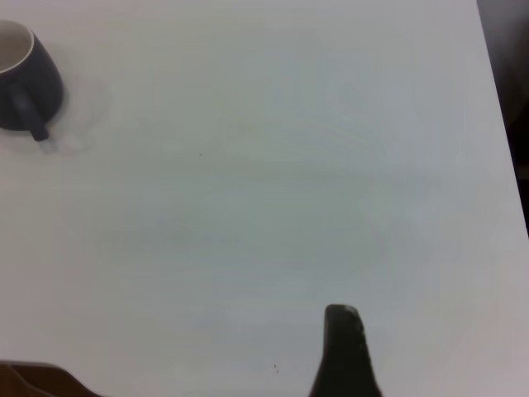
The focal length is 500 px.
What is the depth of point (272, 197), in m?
0.537
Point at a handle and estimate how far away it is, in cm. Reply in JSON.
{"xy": [25, 107], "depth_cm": 51.0}
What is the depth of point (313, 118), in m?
0.587
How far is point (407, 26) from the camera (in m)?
0.660
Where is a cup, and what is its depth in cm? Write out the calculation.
Location: (31, 90)
Opposite edges: (31, 31), (31, 135)
Apparent size = 135 - 31 = 104 px
Real size ≈ 10.5 cm
Depth = focal length * real size / apparent size = 500 * 10.5 / 104 = 50.5 cm
